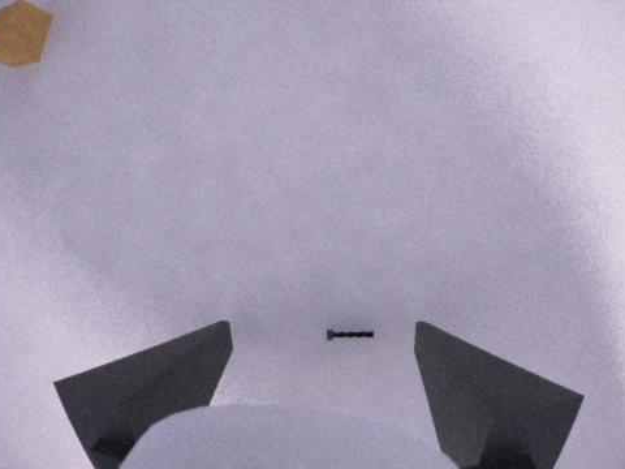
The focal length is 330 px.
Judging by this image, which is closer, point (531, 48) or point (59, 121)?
point (531, 48)

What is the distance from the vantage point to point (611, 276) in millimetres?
121

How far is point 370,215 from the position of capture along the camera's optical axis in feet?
0.42

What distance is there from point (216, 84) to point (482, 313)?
15.1 cm

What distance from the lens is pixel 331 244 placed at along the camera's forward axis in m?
0.13

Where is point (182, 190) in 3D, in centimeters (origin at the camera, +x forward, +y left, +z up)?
(13.3, 5.5, 1.8)

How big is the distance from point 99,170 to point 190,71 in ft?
0.21

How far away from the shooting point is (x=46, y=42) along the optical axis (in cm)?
12.8

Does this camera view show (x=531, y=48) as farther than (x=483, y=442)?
Yes

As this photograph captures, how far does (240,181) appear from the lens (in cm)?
13.0

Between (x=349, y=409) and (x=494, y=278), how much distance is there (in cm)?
9.0

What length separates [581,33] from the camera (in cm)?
10.4

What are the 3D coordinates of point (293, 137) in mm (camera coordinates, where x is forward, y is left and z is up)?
(126, 8, 38)

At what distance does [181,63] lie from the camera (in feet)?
0.41

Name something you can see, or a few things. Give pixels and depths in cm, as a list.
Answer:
- block [27, 39]: 11.4 cm
- bolt [348, 334]: 13.2 cm

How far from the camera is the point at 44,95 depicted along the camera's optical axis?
132 mm

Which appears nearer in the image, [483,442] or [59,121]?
[483,442]

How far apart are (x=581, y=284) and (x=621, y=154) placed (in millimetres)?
71
